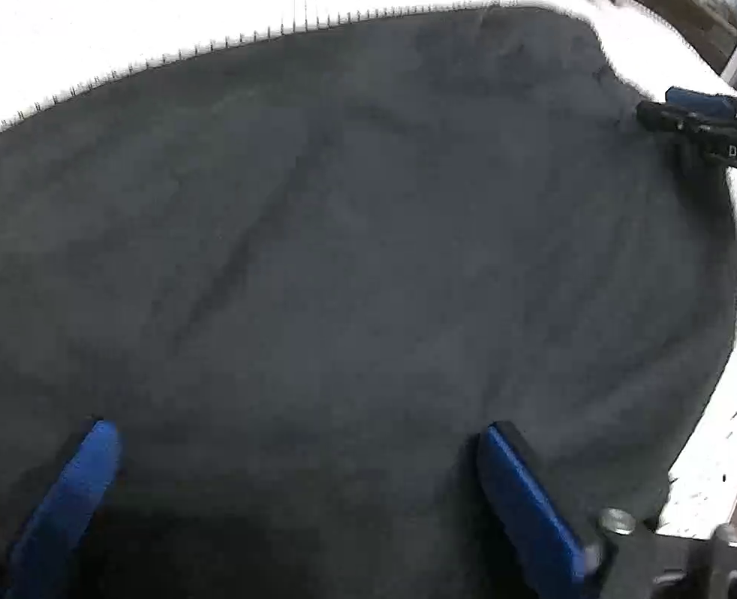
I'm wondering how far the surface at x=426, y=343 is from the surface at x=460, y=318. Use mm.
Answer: Approximately 17 mm.
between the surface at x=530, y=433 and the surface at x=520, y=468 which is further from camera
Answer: The surface at x=530, y=433 is deeper.
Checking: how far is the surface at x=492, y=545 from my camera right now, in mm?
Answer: I'd say 111 mm.
